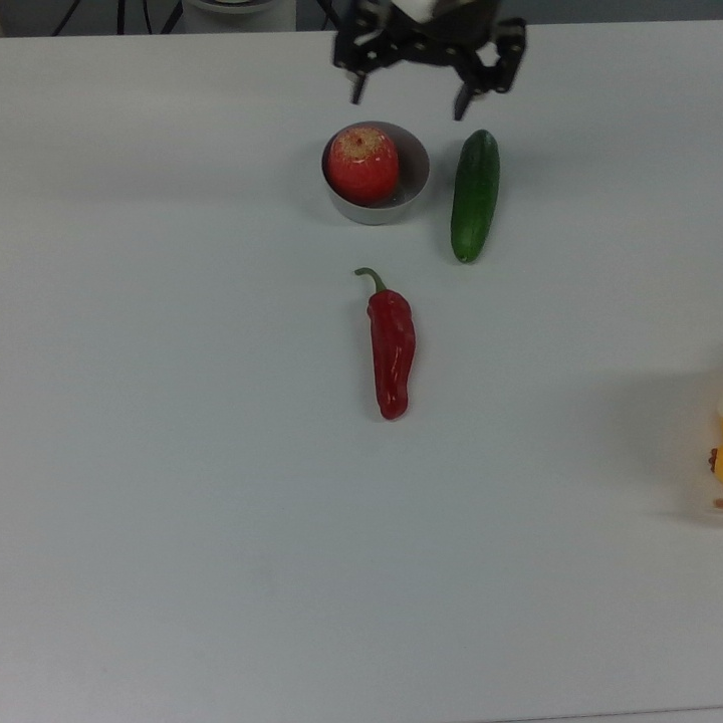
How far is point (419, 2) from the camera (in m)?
0.582
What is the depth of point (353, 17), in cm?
68.8
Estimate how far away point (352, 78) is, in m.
0.756
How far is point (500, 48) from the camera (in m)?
0.714
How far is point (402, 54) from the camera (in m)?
0.712
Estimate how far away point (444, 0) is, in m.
0.596
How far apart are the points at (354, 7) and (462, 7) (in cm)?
9.2
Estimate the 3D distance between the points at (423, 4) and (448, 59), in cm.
13.4
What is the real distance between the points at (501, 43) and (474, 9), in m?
0.079
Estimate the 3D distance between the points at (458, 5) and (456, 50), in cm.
6.5
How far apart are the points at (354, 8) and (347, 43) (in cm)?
2.9
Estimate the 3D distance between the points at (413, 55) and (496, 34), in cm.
6.7
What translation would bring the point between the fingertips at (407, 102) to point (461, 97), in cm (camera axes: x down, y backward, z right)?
0.0, 1.4, 4.5
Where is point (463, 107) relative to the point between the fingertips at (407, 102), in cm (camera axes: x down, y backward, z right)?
0.9, 1.5, 4.7
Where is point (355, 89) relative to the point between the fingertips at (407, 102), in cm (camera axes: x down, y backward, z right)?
-0.5, 2.2, -4.6
